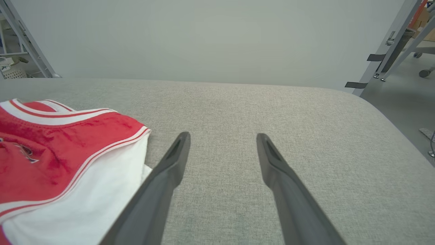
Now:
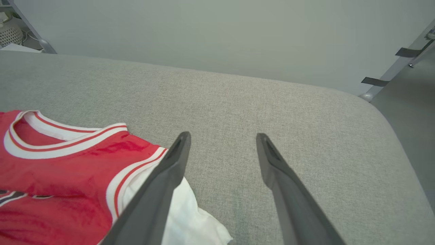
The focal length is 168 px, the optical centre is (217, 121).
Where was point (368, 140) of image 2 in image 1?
[363, 114]
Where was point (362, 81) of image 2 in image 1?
[345, 86]
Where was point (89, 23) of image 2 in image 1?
[105, 56]
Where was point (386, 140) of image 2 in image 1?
[378, 114]
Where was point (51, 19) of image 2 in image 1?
[68, 54]
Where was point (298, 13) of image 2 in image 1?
[285, 35]
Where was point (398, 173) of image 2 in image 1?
[394, 134]
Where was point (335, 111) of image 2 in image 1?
[331, 98]
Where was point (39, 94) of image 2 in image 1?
[77, 101]
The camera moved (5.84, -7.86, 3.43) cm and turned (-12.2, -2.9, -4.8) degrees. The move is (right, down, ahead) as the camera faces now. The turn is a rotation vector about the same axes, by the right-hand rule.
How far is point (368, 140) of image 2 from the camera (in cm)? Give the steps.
In image 1: (363, 114)
Lens distortion: small
Without the rotation = (363, 114) rotated by (12.2, 2.9, 4.8) degrees = (384, 90)
Parallax in y = 90 - 140 = -50 px
Pixels from centre = 90 - 121 = -31 px
Depth = (focal length * move down - pixels from centre * move ahead) / parallax = (168 * (-7.86) - (-31) * 3.43) / (-50) = (-1320.48 - (-106.33)) / (-50) = -1214.15 / (-50) = 24.3 cm
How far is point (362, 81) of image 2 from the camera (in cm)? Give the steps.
In image 1: (345, 86)
Lens distortion: small
Without the rotation = (345, 86) rotated by (12.2, 2.9, 4.8) degrees = (373, 57)
Parallax in y = 57 - 81 = -24 px
Pixels from centre = 57 - 121 = -64 px
Depth = (focal length * move down - pixels from centre * move ahead) / parallax = (168 * (-7.86) - (-64) * 3.43) / (-24) = (-1320.48 - (-219.52)) / (-24) = -1100.96 / (-24) = 45.9 cm
